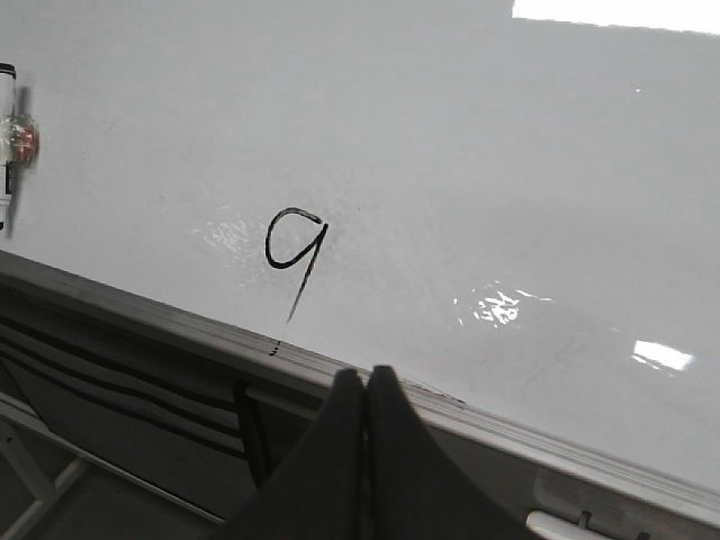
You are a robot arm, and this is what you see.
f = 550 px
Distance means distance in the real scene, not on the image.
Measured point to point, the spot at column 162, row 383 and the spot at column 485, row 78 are 42 cm apart.
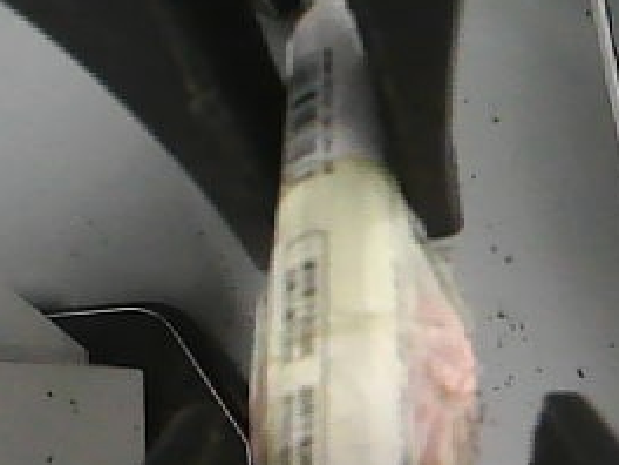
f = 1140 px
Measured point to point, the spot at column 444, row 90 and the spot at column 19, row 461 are 64 cm apart.
